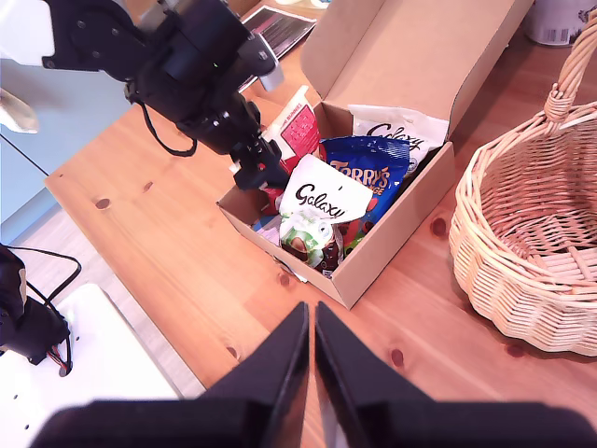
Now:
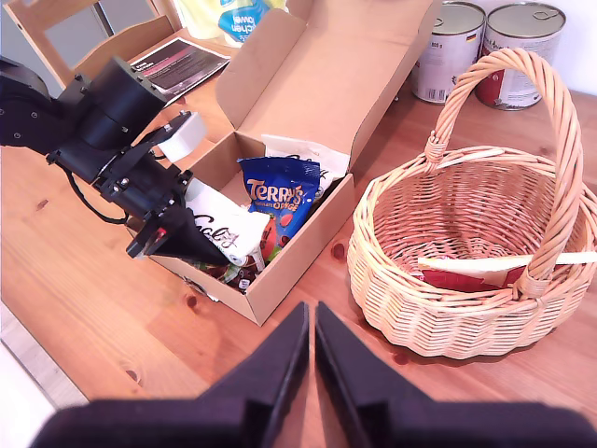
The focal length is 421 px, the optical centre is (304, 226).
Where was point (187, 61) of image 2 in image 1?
[273, 29]
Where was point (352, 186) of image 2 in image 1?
[451, 155]
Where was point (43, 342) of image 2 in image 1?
[153, 316]
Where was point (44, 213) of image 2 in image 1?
[150, 194]
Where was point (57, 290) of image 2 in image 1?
[164, 268]
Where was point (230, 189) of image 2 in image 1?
hidden
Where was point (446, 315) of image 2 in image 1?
[576, 310]
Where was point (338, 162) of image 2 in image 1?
[435, 130]
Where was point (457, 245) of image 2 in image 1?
[585, 218]
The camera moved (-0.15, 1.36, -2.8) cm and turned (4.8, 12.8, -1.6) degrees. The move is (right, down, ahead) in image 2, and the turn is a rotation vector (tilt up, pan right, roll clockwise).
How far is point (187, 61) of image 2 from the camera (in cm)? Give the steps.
Match in image 1: (273, 29)
Lens distortion: small
Corrected for the turn = (273, 29) rotated by (-4.8, -12.8, 1.6) degrees = (183, 62)
Parallax in x = 183 - 187 = -4 px, too small to triangulate
Depth ≈ 88.1 cm
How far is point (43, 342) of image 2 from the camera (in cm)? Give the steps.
Match in image 1: (153, 316)
Lens distortion: small
Corrected for the turn = (153, 316) rotated by (-4.8, -12.8, 1.6) degrees = (27, 361)
Parallax in y = 361 - 342 = 19 px
Pixels from centre = 361 - 226 = 135 px
Depth = (focal length · move down - pixels from centre · move ahead) / parallax = (421 · 1.36 - 135 · (-2.8)) / 19 = (572.56 - (-378)) / 19 = 950.56 / 19 = 50.0 cm
